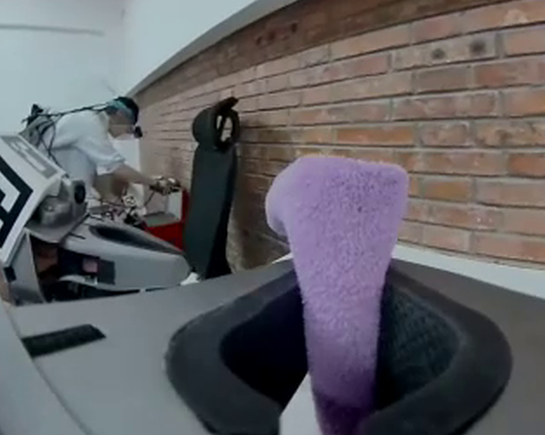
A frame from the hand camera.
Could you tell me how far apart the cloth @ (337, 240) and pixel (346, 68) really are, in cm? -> 65 cm
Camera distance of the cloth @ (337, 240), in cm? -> 8 cm
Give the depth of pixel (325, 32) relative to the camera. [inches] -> 23 in
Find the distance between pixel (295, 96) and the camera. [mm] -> 753 mm
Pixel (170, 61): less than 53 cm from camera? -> No
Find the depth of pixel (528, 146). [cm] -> 32 cm
